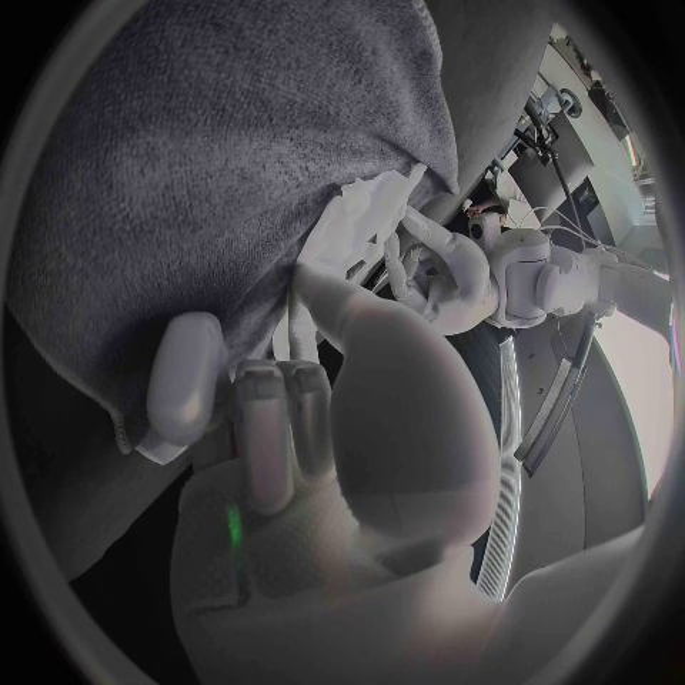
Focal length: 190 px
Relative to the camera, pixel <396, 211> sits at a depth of 14.7 centimetres.
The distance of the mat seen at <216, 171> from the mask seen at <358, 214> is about 9.7 centimetres.
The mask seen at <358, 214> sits 11.5 centimetres from the camera.
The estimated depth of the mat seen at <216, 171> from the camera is 3.6 centimetres.
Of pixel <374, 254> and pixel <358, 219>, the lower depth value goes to pixel <358, 219>.
